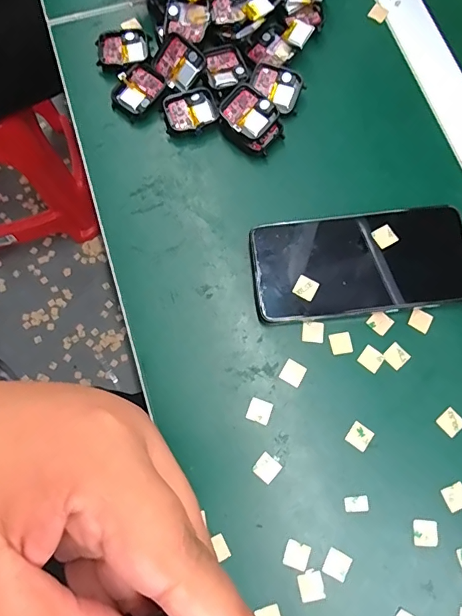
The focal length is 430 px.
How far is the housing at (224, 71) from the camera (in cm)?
37.5
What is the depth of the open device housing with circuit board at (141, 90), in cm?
36.6
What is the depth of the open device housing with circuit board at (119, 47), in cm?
38.0
